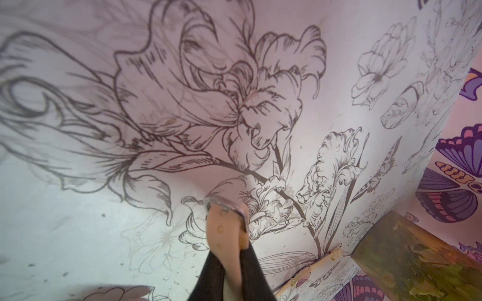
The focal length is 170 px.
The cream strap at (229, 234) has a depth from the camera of 73 mm.
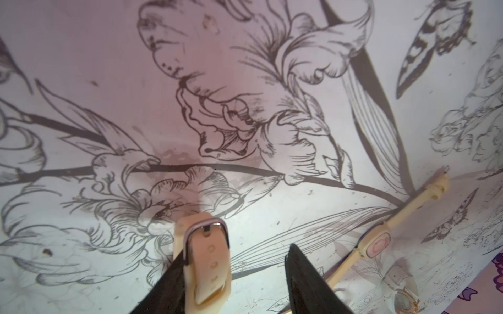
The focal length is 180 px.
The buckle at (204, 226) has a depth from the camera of 86 mm.
